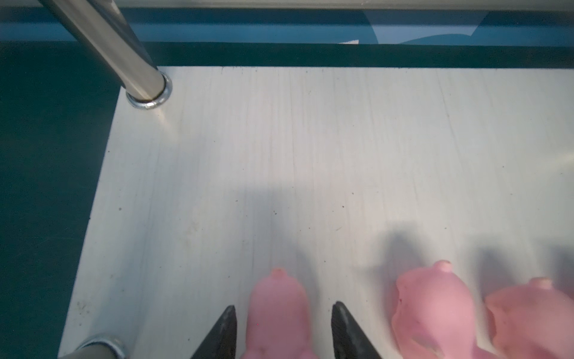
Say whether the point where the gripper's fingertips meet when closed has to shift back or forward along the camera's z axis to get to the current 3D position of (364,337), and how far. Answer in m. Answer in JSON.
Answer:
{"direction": "back", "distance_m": 0.022}

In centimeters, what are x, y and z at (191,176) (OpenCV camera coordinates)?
(-5.7, -1.2, 12.6)

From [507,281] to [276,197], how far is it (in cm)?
13.7

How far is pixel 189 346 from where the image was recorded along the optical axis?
102 mm

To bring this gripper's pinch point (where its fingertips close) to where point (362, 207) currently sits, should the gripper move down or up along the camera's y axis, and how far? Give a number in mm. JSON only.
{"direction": "up", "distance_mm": 45}

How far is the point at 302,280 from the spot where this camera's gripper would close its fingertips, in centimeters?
2.2

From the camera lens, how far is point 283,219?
0.119 meters

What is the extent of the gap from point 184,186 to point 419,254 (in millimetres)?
144

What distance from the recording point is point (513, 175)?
12.9 centimetres

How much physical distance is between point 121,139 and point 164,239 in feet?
0.231

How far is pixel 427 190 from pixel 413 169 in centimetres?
1.4

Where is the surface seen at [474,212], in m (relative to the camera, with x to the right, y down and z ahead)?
(0.116, 0.009, 0.122)

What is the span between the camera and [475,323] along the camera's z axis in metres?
0.107

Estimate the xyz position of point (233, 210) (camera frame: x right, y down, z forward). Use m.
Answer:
(-0.029, 0.008, 0.120)

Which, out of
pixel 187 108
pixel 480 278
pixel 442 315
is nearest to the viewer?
pixel 442 315

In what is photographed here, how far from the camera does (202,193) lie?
123 mm

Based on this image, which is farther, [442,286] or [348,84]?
[348,84]

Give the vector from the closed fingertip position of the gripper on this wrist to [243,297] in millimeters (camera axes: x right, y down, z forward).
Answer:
(-20, -1, 14)

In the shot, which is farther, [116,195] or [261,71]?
[261,71]

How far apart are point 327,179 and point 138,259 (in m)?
0.117

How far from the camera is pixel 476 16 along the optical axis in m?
0.191

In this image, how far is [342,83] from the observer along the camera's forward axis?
0.479 feet

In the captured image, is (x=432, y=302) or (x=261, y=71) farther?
(x=261, y=71)

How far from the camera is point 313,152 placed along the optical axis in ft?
0.430

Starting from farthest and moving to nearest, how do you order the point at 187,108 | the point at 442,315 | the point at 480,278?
the point at 187,108
the point at 480,278
the point at 442,315

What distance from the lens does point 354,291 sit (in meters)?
0.110
